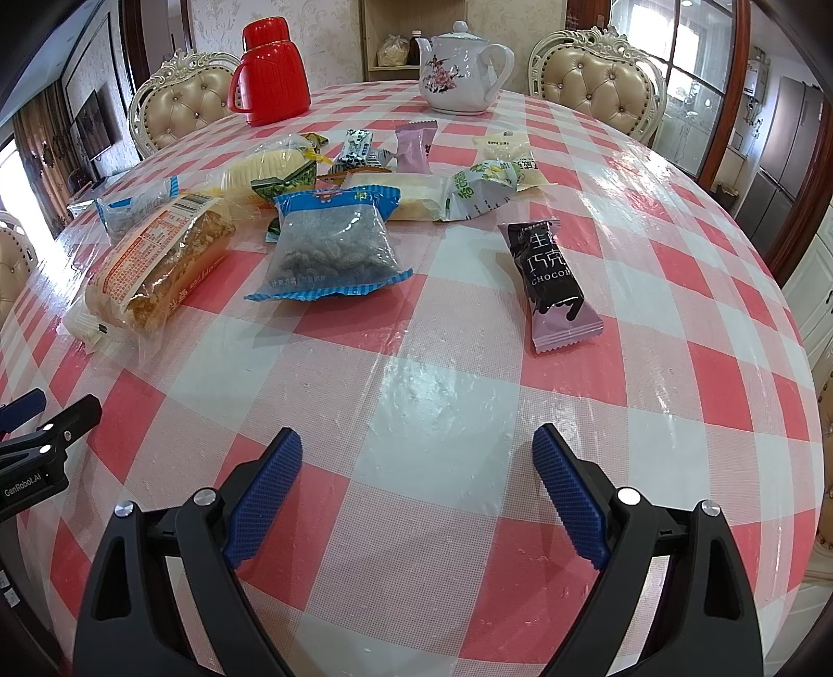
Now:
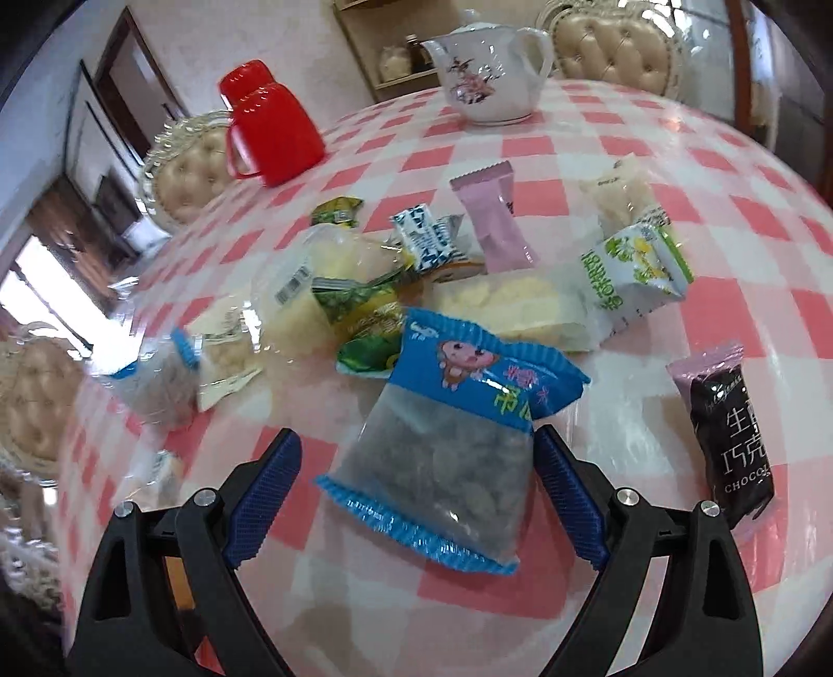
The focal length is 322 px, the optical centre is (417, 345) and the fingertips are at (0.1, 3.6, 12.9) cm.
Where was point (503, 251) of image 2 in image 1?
[407, 164]
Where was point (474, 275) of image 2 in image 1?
[379, 172]
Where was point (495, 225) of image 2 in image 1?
[410, 150]
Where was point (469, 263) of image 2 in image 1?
[381, 169]
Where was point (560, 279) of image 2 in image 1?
[433, 181]
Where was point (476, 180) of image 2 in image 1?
[408, 128]
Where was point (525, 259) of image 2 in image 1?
[421, 171]
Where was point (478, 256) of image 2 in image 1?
[390, 167]
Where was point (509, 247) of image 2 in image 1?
[414, 163]
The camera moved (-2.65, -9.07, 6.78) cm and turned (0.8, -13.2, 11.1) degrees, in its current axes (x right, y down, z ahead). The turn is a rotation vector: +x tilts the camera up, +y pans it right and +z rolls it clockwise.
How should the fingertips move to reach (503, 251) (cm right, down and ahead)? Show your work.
Match in image 1: (407, 164)
Lens distortion: too large to triangulate
Depth ≈ 15.4 cm
Right of the camera ≈ 4.4 cm
Down from the camera ≈ -4.8 cm
From the fingertips = (right, down, depth) - fingertips = (4.4, -4.8, 15.4) - (0.1, 3.6, 12.9) = (4.3, -8.4, 2.5) cm
Is that point where the fingertips would close? no
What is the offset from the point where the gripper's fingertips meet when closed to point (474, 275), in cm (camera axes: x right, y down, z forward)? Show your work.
Match in image 1: (379, 172)
Lens distortion: too large to triangulate
Depth ≈ 16.2 cm
Right of the camera = (x - centre x) × depth / focal length = (474 - 417) × 16.2 / 322 = 2.9 cm
Down from the camera = (y - centre y) × depth / focal length = (275 - 345) × 16.2 / 322 = -3.5 cm
From the fingertips = (right, down, depth) - fingertips = (2.9, -3.5, 16.2) - (0.1, 3.6, 12.9) = (2.8, -7.1, 3.3) cm
Is that point where the fingertips would close? no
